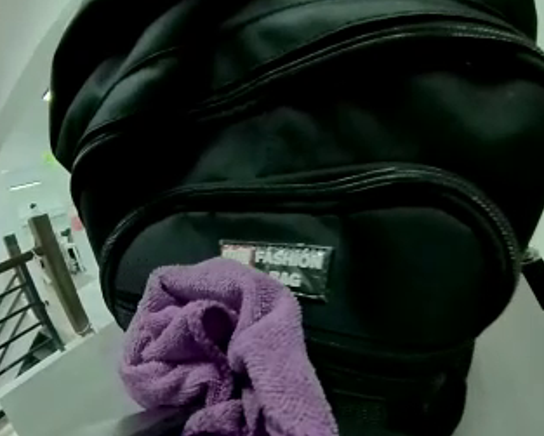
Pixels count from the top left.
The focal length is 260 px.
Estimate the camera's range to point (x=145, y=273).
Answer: about 133mm
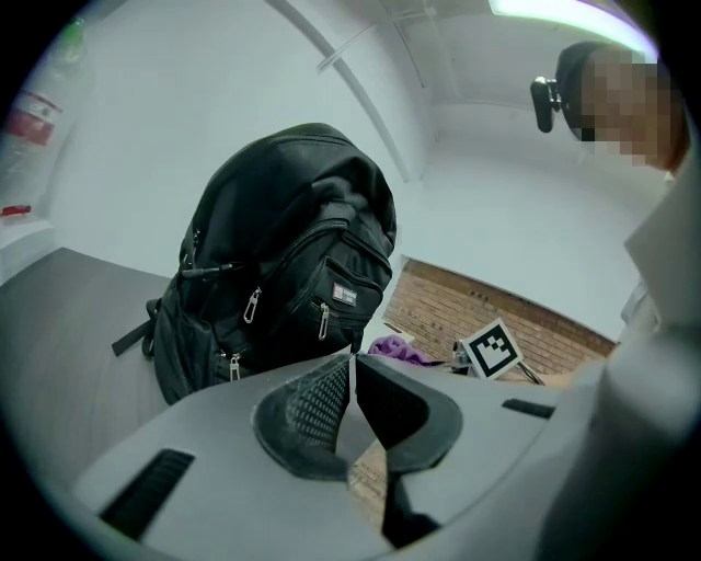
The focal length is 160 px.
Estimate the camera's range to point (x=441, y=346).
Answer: about 1345mm
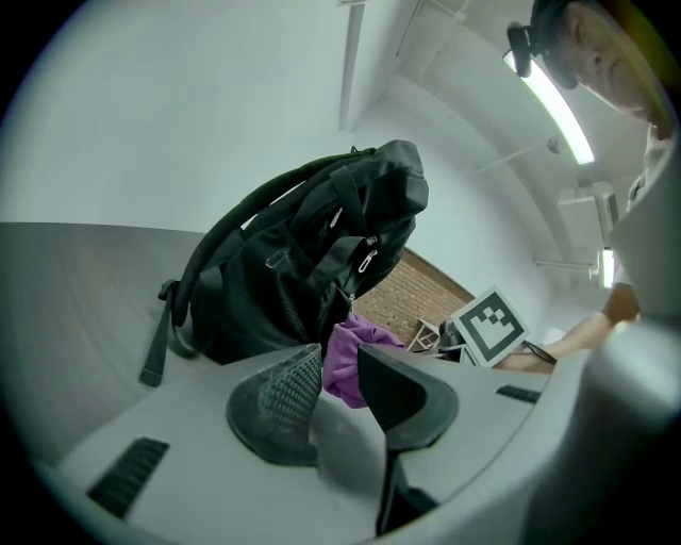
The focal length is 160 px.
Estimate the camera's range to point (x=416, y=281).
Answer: about 1920mm
